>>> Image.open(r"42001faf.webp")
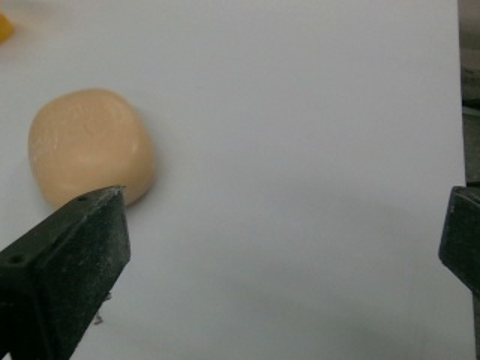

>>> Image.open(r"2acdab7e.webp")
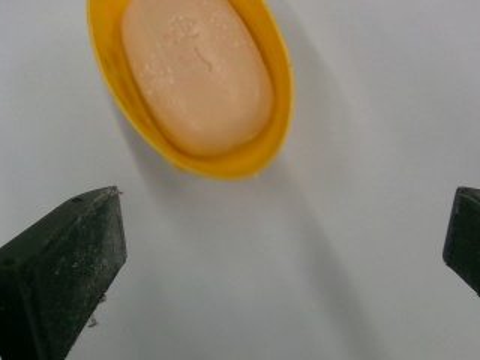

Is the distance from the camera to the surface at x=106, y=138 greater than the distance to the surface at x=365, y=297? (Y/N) Y
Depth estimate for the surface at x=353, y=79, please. 19 cm
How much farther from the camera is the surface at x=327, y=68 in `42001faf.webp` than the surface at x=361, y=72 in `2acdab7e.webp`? 3 cm
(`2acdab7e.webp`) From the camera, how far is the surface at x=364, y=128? 18 cm
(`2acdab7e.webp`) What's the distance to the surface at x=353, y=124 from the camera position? 18 cm
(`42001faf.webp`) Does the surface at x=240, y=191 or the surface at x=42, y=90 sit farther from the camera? The surface at x=42, y=90
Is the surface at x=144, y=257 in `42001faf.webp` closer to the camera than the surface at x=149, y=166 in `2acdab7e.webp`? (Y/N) Y
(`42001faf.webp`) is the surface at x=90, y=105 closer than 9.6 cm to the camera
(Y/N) N
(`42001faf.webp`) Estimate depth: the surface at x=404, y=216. 14 cm
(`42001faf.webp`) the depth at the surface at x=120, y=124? 17 cm
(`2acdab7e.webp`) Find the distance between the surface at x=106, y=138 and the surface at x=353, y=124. 14 cm
